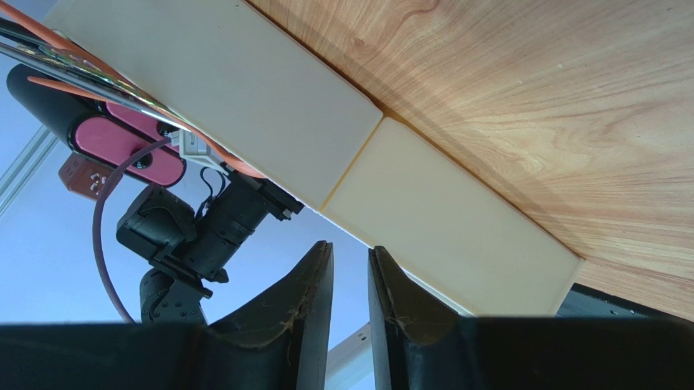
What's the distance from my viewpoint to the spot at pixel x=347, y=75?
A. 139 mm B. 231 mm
B. 231 mm
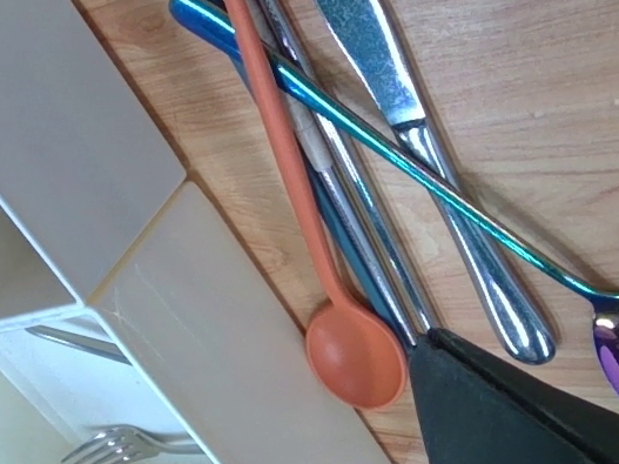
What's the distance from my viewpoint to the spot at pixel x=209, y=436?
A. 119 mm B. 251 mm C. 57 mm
B. 251 mm
